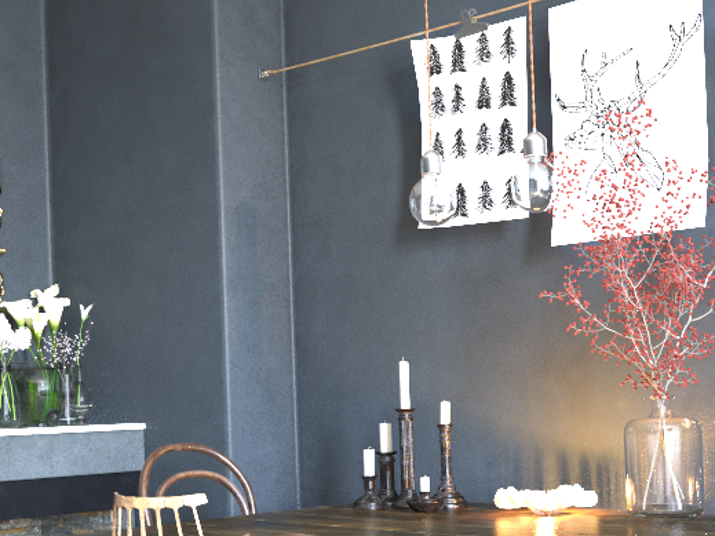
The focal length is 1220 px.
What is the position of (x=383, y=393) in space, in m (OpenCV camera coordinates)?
(0.08, 0.40, 3.91)

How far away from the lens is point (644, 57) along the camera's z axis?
3.18 m

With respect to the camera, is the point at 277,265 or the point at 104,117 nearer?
the point at 277,265

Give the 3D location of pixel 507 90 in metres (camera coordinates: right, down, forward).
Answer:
(0.42, -0.49, 3.49)

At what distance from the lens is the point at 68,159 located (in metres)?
4.79

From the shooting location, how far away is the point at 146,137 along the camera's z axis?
440 centimetres

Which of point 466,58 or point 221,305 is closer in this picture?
point 466,58

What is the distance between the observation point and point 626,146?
3200mm

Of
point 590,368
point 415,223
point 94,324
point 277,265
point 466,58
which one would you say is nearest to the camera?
point 590,368

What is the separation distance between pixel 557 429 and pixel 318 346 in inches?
40.1

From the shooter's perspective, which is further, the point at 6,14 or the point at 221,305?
the point at 6,14

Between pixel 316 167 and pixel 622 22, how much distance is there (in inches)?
51.0

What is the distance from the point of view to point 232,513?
3.97 metres

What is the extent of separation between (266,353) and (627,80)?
5.15 feet

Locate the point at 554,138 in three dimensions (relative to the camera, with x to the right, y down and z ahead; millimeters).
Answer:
(531, -346, 3365)

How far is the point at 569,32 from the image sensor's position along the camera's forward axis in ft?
11.0

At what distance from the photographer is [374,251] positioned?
3974 millimetres

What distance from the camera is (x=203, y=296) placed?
4.13m

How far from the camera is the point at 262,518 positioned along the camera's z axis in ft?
10.4

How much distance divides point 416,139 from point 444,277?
45 cm

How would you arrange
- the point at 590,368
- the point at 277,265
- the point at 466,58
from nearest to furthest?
the point at 590,368 → the point at 466,58 → the point at 277,265

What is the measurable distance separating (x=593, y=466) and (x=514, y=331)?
46 cm

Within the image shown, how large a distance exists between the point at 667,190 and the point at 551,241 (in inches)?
14.0
